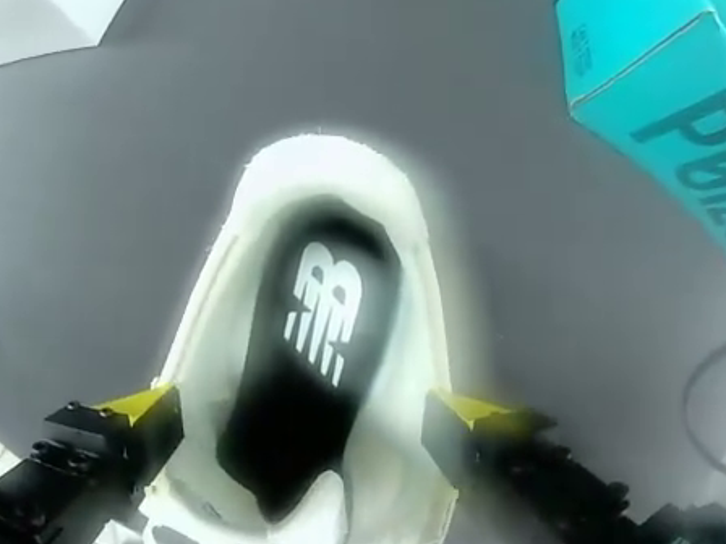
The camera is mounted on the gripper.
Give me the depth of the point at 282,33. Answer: 7.2 inches
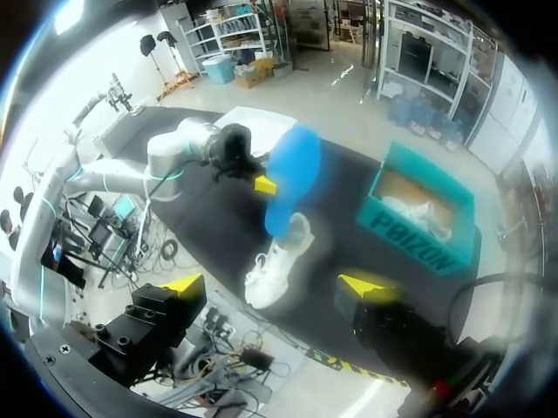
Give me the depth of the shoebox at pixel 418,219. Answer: 16.2 inches
